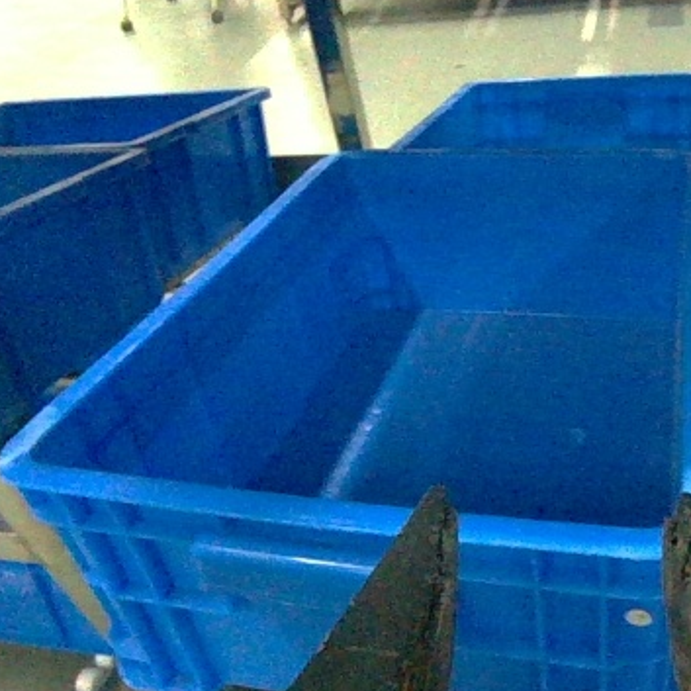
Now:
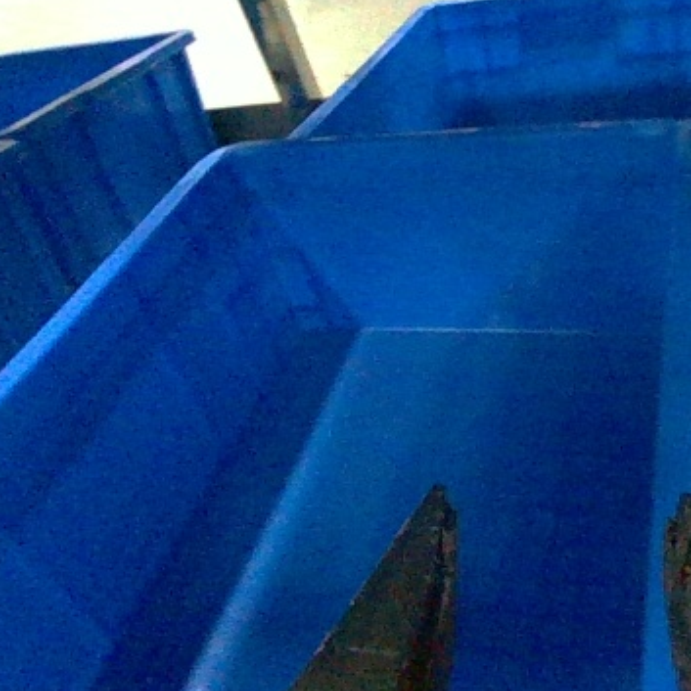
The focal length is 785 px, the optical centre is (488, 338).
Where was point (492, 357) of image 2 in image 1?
[530, 333]
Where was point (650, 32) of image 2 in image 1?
[653, 116]
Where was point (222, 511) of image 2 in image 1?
[317, 426]
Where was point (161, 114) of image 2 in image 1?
[239, 154]
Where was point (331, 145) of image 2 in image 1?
[419, 155]
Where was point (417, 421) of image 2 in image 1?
[472, 373]
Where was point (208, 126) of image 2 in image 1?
[271, 171]
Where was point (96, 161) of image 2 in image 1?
[190, 181]
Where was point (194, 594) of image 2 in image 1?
[300, 476]
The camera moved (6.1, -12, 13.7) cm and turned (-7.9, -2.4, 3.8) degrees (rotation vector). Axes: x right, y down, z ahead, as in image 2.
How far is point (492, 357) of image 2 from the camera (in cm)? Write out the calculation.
Same point in image 1: (530, 333)
Lens distortion: small
With the camera's turn undone = (530, 333) rotated by (7.9, 2.4, -3.8) degrees = (560, 220)
Shift in y = 220 − 357 = -137 px
Pixels from centre = 220 − 338 = -118 px
Depth = (focal length × move down − pixels from centre × move ahead) / shift = (785 × (-12) − (-118) × 13.7) / (-137) = (-9420 − (-1616.6)) / (-137) = -7803.4 / (-137) = 57.0 cm
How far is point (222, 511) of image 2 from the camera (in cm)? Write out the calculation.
Same point in image 1: (317, 426)
Lens distortion: small
With the camera's turn undone = (317, 426) rotated by (7.9, 2.4, -3.8) degrees = (355, 327)
Shift in y = 327 − 511 = -184 px
Pixels from centre = 327 − 338 = -11 px
Depth = (focal length × move down − pixels from centre × move ahead) / shift = (785 × (-12) − (-11) × 13.7) / (-184) = (-9420 − (-150.7)) / (-184) = -9269.3 / (-184) = 50.4 cm
